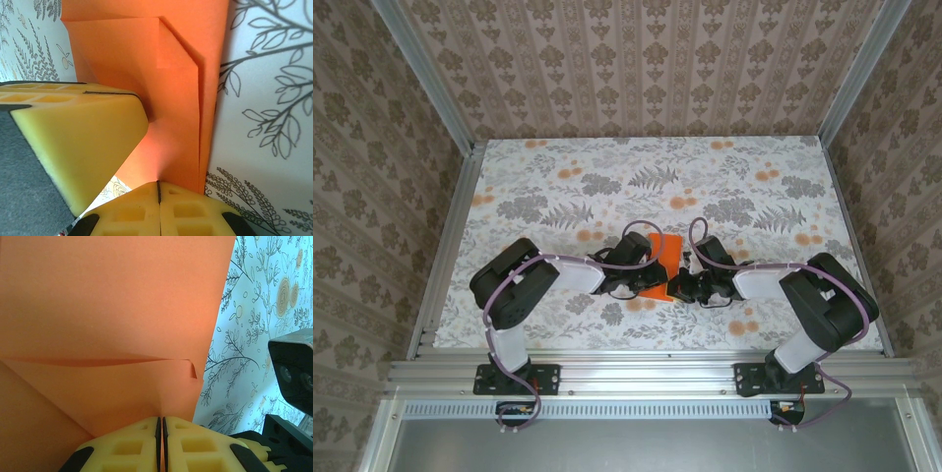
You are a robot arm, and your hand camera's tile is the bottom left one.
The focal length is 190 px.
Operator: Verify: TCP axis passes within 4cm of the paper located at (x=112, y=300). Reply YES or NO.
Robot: NO
